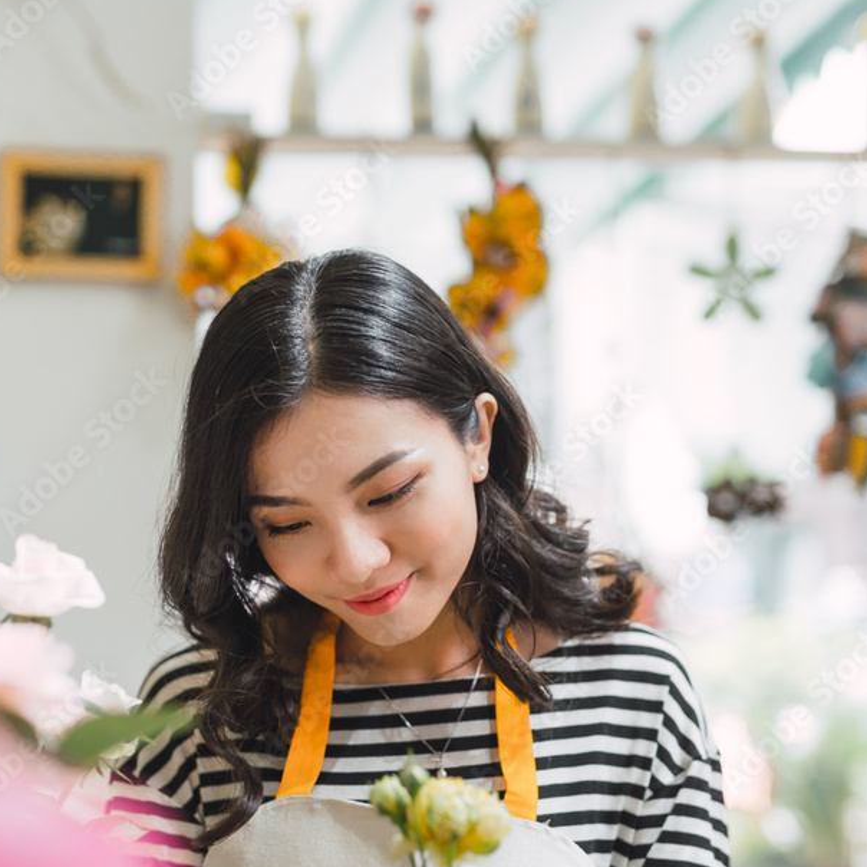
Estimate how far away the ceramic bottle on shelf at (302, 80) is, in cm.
263.7
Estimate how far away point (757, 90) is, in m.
2.729
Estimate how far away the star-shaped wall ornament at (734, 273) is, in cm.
265.6
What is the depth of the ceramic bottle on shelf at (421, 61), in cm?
266.4
